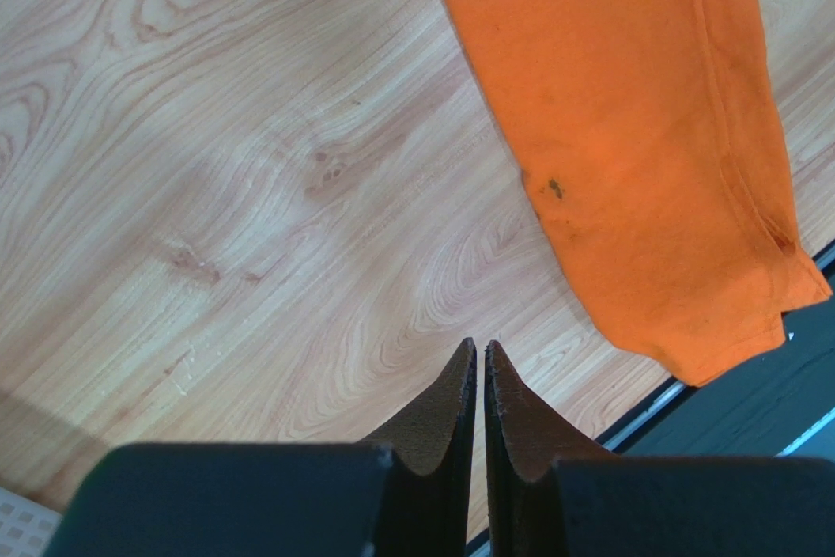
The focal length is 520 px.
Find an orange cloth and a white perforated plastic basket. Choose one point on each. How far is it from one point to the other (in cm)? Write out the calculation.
Orange cloth: at (624, 79), depth: about 29.2 cm
White perforated plastic basket: at (13, 524), depth: about 27.0 cm
Gap in the image plane: about 41.0 cm
Depth gap = 29.2 - 27.0 = 2.2 cm
Total distance = sqrt(gap in the image plane^2 + depth gap^2) = sqrt(41.0^2 + 2.2^2) = 41.1 cm
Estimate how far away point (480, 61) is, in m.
0.270
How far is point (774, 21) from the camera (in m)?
0.305
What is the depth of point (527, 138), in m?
0.292
